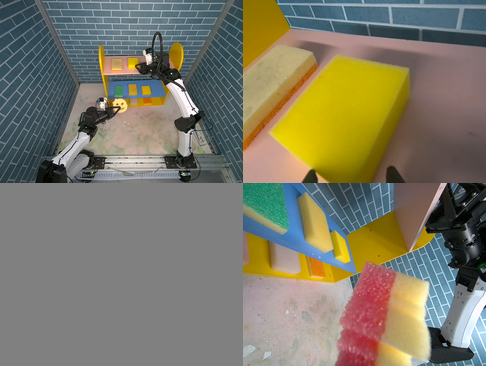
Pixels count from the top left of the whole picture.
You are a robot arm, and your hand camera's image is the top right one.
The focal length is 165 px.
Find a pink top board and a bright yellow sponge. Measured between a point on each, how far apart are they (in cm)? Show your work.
Pink top board: at (466, 106), depth ≈ 12.3 cm
Bright yellow sponge: at (339, 110), depth ≈ 10.8 cm
Difference across the image ≈ 9.3 cm
Depth difference = 12.3 - 10.8 = 1.5 cm
Distance = √(difference across the image² + depth difference²) = √(9.3² + 1.5²) = 9.4 cm
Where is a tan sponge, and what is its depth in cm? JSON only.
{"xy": [255, 95], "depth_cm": 16.3}
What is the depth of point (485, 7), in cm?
24.6
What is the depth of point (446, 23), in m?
0.293
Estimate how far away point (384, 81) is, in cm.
11.5
